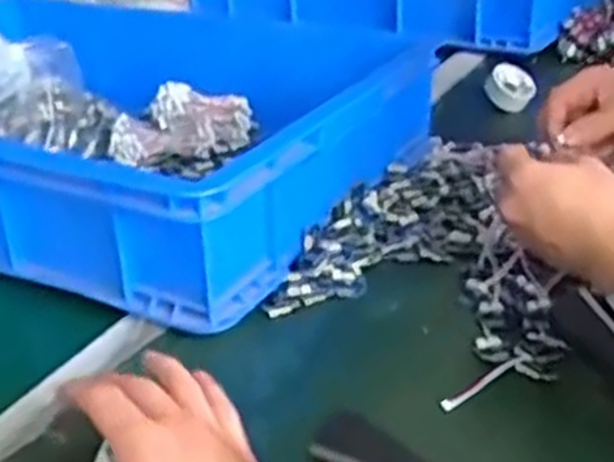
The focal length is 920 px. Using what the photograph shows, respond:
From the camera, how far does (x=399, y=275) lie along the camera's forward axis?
746 mm

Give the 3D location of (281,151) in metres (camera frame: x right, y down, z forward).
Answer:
(-0.019, -0.060, 0.686)

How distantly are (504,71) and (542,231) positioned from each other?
0.490m

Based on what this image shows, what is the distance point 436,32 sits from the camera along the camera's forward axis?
1.256 metres

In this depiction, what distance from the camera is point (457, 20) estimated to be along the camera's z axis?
4.074ft

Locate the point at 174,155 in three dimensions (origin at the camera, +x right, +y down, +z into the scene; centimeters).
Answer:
(-13.7, -7.8, 94.7)

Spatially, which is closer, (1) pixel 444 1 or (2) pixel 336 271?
(2) pixel 336 271

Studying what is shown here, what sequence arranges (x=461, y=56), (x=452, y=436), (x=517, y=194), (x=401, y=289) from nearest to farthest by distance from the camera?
(x=452, y=436)
(x=517, y=194)
(x=401, y=289)
(x=461, y=56)

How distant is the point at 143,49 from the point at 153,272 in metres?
0.558

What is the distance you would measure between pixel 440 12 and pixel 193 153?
46.9cm

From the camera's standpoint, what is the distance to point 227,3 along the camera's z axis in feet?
4.675

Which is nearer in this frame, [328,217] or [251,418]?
[251,418]

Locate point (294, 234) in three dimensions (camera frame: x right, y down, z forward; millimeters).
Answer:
(-10, 3, 741)

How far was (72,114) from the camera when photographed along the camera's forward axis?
2.955 feet

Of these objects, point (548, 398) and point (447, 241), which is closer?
point (548, 398)

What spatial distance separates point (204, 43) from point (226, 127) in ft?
0.769

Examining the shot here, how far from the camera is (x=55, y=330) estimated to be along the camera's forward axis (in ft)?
2.473

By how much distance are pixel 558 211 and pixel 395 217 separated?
0.669 feet

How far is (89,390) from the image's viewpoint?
0.467 metres

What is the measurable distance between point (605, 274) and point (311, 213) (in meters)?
0.248

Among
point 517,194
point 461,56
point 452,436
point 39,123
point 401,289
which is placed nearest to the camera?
point 452,436

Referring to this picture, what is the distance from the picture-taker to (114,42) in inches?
44.93

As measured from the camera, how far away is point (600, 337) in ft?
1.830
